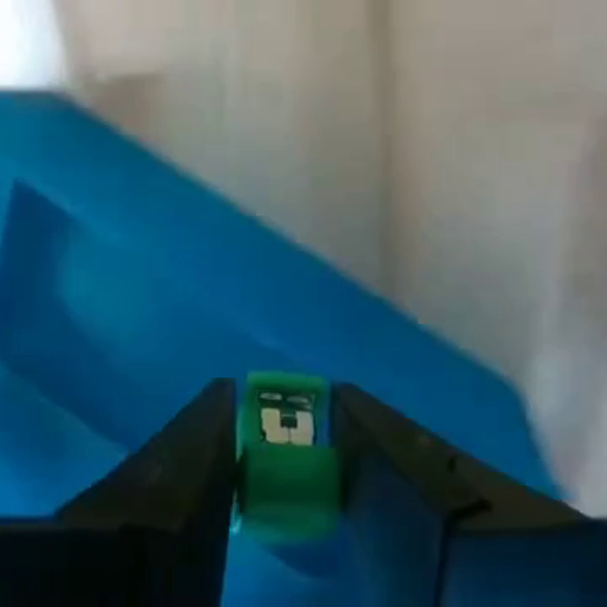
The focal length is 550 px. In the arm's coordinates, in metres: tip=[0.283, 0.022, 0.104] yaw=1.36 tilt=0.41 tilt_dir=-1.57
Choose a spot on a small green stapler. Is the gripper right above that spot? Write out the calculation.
Small green stapler: pixel (284, 445)
Going straight down, the gripper lands at: (284, 403)
Offset right in the image ≈ 0.005 m
Offset up in the image ≈ 0.002 m
Image right, in the arm's axes = (cos(yaw), sin(yaw)) = (cos(1.36), sin(1.36)) = (0.209, 0.978)
Image up, in the arm's axes = (-sin(yaw), cos(yaw)) = (-0.978, 0.209)
Move = offset right * image right + offset up * image up = 0.005 * (0.209, 0.978) + 0.002 * (-0.978, 0.209) = (-0.001, 0.005) m
New position = tip + move = (0.283, 0.022) + (-0.001, 0.005) = (0.282, 0.027) m
Length of the move = sqrt((-0.001)^2 + 0.005^2) = 0.005 m
Lined up (within 0.02 m)? 0.005 < 0.02, so yes
